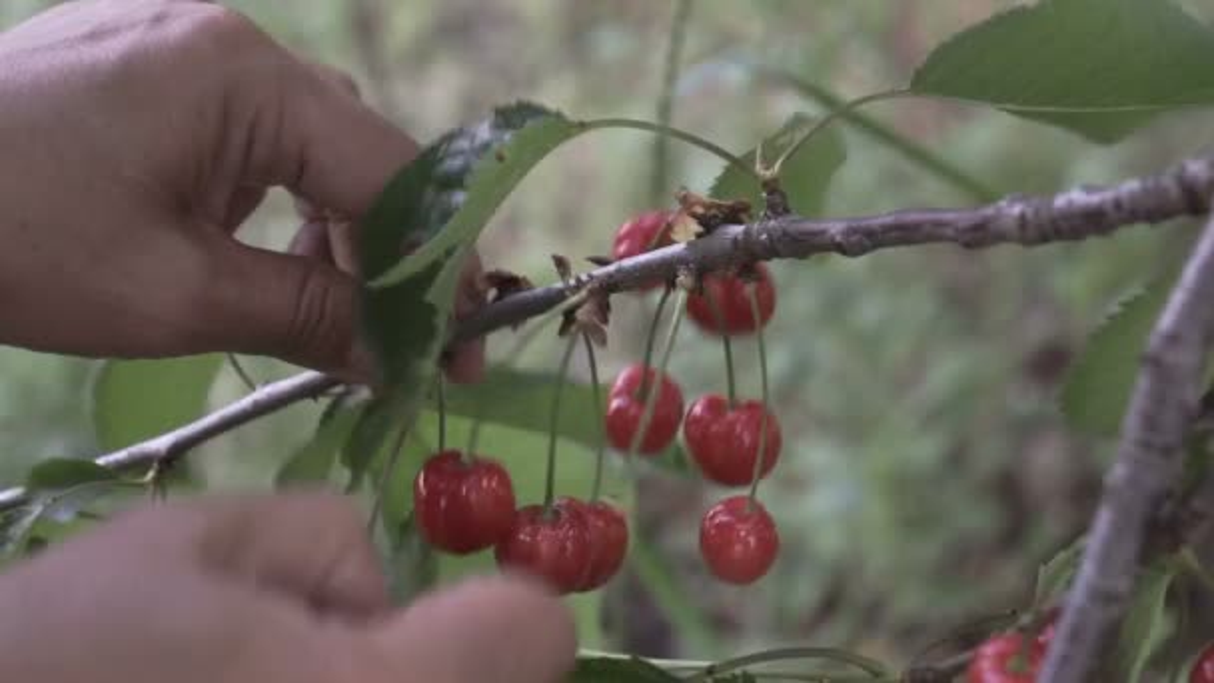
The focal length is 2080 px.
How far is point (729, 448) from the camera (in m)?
0.482
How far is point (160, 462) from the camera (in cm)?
51.4
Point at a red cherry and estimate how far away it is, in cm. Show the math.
Position in the image: (464, 502)
Endpoints: (418, 474), (508, 530)
Size in pixels = sqrt((508 - 418)**2 + (530 - 474)**2) = 106 px
Physical size ~ 2.4 cm
Distance from the camera = focal length * physical size / size in pixels = 2080 * 2.4 / 106 = 47.1 cm
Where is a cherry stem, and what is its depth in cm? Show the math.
Position in the image: (765, 396)
Endpoints: (753, 504), (755, 288)
Size in pixels = sqrt((755 - 753)**2 + (504 - 288)**2) = 216 px
Physical size ~ 4.8 cm
Distance from the camera = focal length * physical size / size in pixels = 2080 * 4.8 / 216 = 46.2 cm
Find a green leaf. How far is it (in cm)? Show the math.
Position in the image: (438, 264)
Endpoints: (354, 484), (502, 108)
Size in pixels = sqrt((502 - 354)**2 + (484 - 108)**2) = 404 px
Physical size ~ 8.3 cm
Distance from the camera = focal length * physical size / size in pixels = 2080 * 8.3 / 404 = 42.7 cm
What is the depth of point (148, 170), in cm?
48.5
